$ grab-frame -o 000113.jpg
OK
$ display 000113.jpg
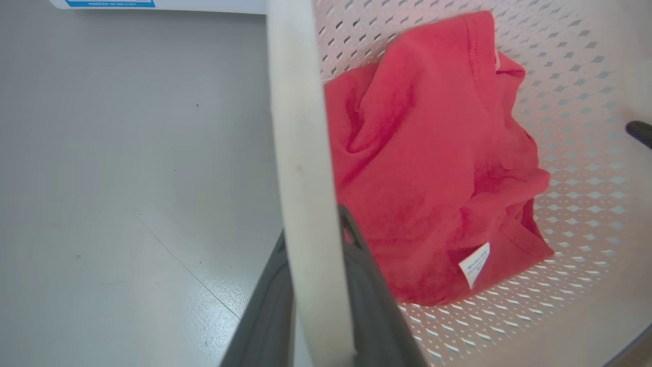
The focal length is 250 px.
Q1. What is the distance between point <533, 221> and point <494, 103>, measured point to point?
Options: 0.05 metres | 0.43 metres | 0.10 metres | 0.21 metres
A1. 0.10 metres

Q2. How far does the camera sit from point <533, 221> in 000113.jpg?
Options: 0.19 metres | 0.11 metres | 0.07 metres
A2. 0.19 metres

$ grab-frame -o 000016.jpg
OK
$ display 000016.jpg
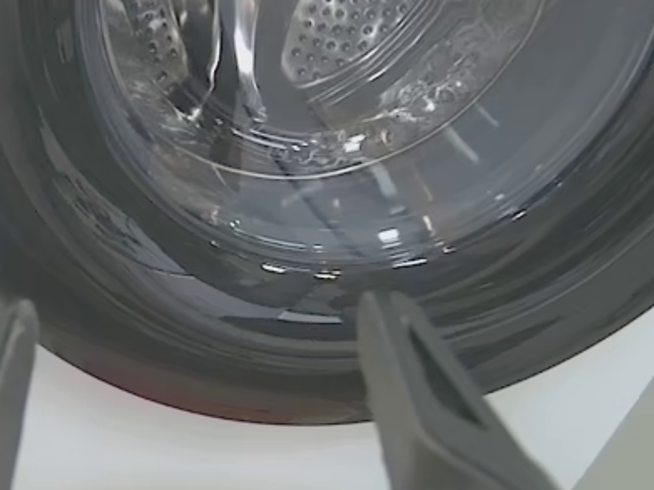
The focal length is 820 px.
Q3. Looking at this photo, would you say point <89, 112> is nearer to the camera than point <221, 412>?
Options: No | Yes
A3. Yes

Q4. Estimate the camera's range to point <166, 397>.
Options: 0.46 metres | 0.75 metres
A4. 0.46 metres

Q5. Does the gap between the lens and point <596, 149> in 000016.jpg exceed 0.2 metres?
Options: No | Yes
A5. Yes

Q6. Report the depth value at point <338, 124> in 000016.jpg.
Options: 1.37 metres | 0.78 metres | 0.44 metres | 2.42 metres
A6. 0.44 metres

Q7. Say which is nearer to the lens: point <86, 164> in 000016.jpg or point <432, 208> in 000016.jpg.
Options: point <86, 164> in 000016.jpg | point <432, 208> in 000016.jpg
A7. point <86, 164> in 000016.jpg

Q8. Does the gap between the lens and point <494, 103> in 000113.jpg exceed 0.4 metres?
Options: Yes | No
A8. No

